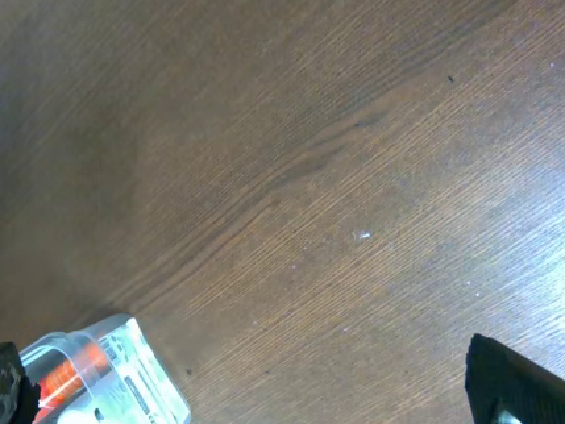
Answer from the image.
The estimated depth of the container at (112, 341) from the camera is 309 millimetres.
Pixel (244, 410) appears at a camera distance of 349 millimetres.
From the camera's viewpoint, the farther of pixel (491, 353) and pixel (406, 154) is pixel (406, 154).
